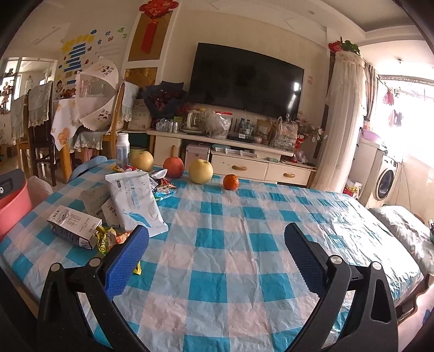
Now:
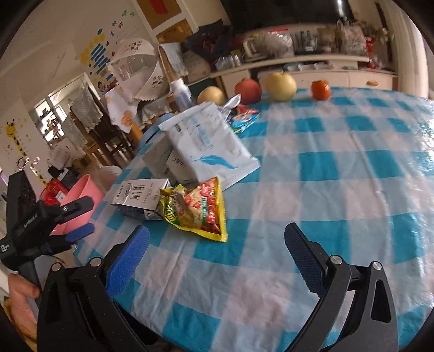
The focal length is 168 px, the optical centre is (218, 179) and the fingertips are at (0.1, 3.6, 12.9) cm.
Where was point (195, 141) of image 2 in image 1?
[128, 199]
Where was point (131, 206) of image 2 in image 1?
[68, 230]
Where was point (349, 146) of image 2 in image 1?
[238, 228]
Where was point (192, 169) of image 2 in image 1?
[122, 219]
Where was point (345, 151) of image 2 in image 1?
[233, 232]
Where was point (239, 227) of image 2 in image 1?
[149, 267]
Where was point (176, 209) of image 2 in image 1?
[108, 244]
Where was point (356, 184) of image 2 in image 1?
[235, 253]
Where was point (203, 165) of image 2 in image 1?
[130, 219]
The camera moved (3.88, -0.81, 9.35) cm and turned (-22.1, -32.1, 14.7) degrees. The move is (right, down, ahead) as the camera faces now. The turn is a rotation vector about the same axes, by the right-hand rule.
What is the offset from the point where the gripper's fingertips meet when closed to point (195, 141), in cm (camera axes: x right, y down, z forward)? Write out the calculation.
Same point in image 1: (128, 199)
Lens distortion: too large to triangulate
Depth by eye: about 23.7 cm
Right of the camera = (x - centre x) * depth / focal length = (195 - 218) * 23.7 / 168 = -3.2 cm
Down from the camera = (y - centre y) * depth / focal length = (141 - 179) * 23.7 / 168 = -5.4 cm
From the fingertips = (right, down, depth) - fingertips = (-3.2, -5.4, 23.7) - (0.1, 3.6, 12.9) = (-3.3, -9.0, 10.8) cm
Is that point where the fingertips would close? no
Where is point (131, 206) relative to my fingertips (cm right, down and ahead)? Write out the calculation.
Same point in image 1: (68, 230)
Lens distortion: too large to triangulate
Depth by eye: about 23.8 cm
Right of the camera: about -13.8 cm
Down from the camera: about 4.3 cm
From the fingertips = (right, down, depth) - fingertips = (-13.8, 4.3, 23.8) - (0.1, 3.6, 12.9) = (-13.9, 0.7, 10.9) cm
Is that point where the fingertips would close? no
